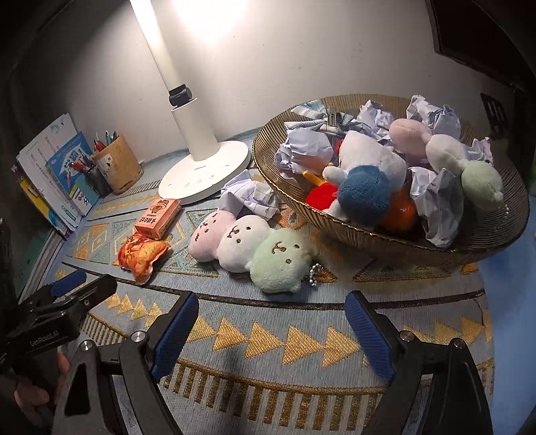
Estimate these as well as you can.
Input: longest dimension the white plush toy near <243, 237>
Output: 5.2 cm.
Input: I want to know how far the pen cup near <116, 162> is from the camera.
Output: 34.4 cm.
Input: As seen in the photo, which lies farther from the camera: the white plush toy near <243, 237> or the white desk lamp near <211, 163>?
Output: The white desk lamp.
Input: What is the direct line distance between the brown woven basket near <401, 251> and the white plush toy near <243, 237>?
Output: 11.2 cm.
